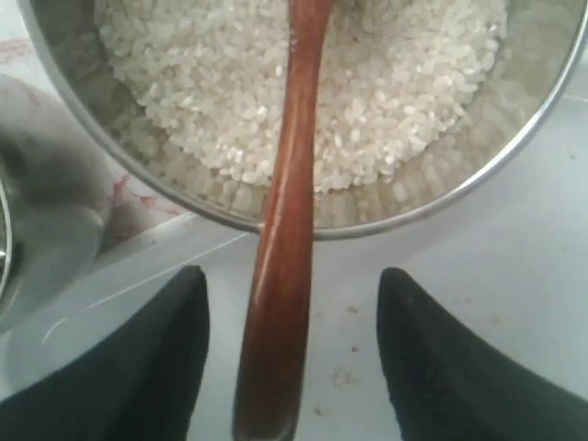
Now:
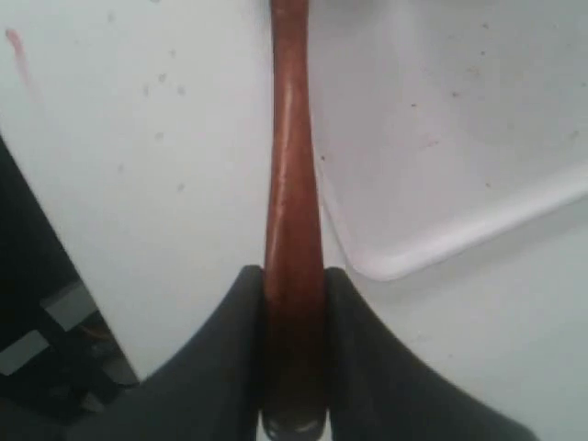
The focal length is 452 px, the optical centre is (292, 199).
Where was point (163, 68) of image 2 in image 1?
out of view
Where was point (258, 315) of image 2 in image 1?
on the gripper
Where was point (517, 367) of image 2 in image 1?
out of view
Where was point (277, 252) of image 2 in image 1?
moved
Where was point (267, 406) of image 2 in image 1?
on the gripper
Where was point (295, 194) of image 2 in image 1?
moved
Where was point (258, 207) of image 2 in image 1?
out of view
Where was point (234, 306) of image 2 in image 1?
on the gripper
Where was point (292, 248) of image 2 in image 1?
moved
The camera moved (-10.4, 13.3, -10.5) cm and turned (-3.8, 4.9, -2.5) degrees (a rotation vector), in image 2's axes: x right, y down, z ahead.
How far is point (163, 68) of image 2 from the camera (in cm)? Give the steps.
Same point in image 1: out of view, so can't triangulate
Estimated depth ≈ 26.1 cm
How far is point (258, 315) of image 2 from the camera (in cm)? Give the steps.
Same point in image 1: it moves with the camera, so can't triangulate
Estimated depth ≈ 9.5 cm
